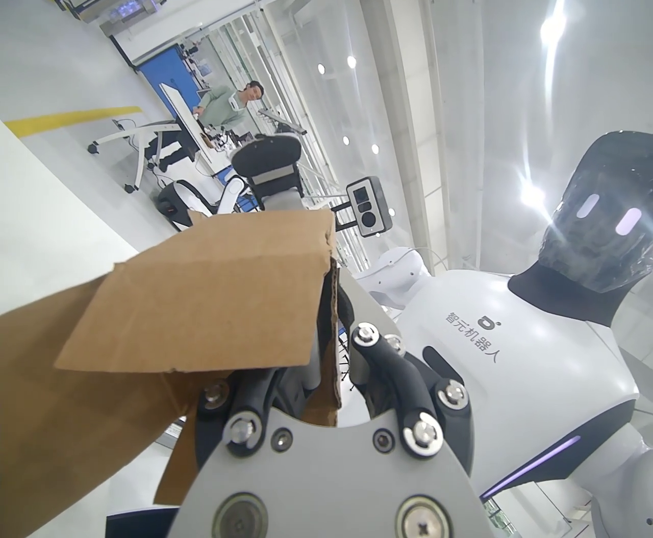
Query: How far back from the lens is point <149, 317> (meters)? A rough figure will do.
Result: 0.07
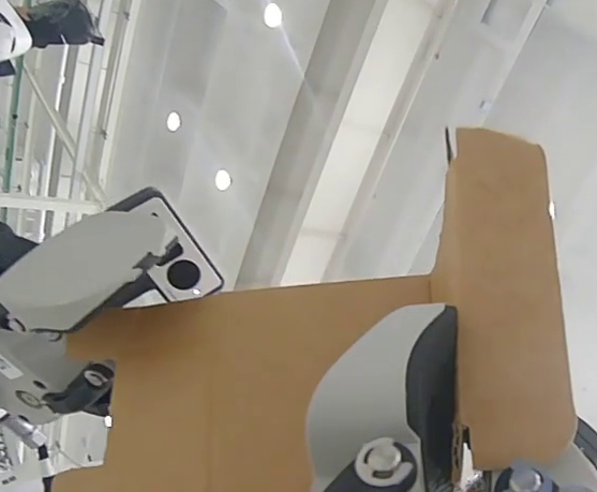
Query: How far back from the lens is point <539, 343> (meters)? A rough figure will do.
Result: 0.10
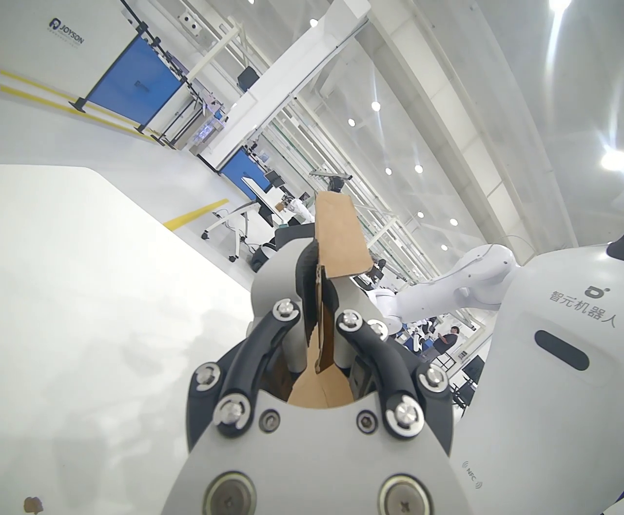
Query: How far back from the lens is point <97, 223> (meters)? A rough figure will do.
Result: 0.42
